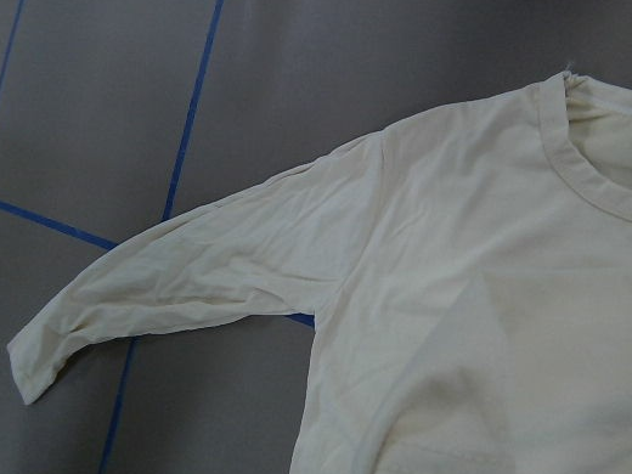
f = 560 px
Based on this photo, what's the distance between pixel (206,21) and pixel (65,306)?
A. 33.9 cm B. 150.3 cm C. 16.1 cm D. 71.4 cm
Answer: A.
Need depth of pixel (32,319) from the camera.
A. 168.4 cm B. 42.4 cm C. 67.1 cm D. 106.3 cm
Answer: C.
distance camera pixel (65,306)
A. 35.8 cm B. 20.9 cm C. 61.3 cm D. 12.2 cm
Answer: C.
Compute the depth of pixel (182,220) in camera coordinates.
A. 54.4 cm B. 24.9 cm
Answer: A.
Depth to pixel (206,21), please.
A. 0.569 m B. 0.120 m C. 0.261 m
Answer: A.
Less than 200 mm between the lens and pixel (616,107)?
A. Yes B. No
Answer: B.
